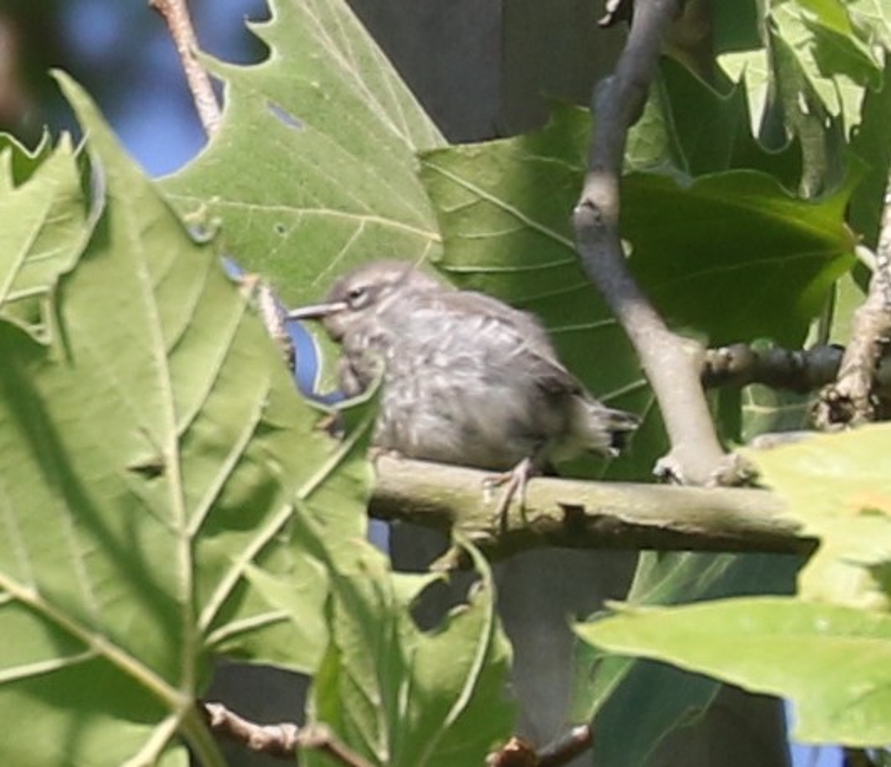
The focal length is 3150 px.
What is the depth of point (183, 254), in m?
0.550
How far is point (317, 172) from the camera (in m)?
0.831
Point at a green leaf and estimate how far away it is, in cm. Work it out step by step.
Pixel: (735, 252)
Endpoints: (623, 229), (841, 274)
Span in pixels = sqrt((841 - 623)^2 + (274 - 229)^2) = 223 px
Real span: about 5.5 cm
Depth = focal length * real span / span in pixels = 3150 * 5.5 / 223 = 77.7 cm
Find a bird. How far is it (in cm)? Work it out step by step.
Pixel: (460, 375)
Endpoints: (323, 301), (611, 455)
Span in pixels = sqrt((611 - 323)^2 + (455 - 301)^2) = 327 px
Real span: about 9.6 cm
Depth = focal length * real span / span in pixels = 3150 * 9.6 / 327 = 92.5 cm
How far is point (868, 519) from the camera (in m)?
0.500
